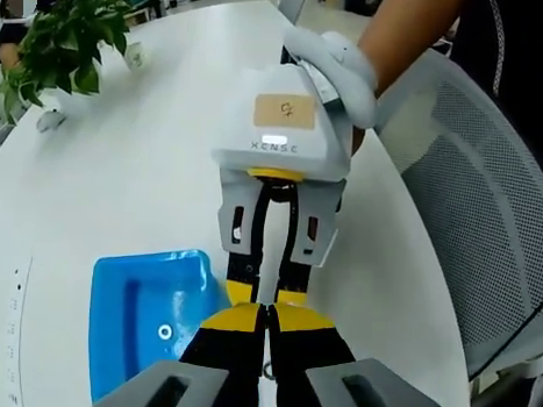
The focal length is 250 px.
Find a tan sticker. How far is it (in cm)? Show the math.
Pixel: (281, 111)
Edge pixels: (255, 111), (314, 111)
Apparent size = 314 - 255 = 59 px
Real size ~ 2.5 cm
Depth = focal length * real size / apparent size = 250 * 2.5 / 59 = 10.6 cm
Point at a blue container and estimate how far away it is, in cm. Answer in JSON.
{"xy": [152, 299], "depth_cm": 22.0}
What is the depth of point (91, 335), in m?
0.15
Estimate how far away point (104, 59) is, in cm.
78.1
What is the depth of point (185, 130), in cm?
38.4
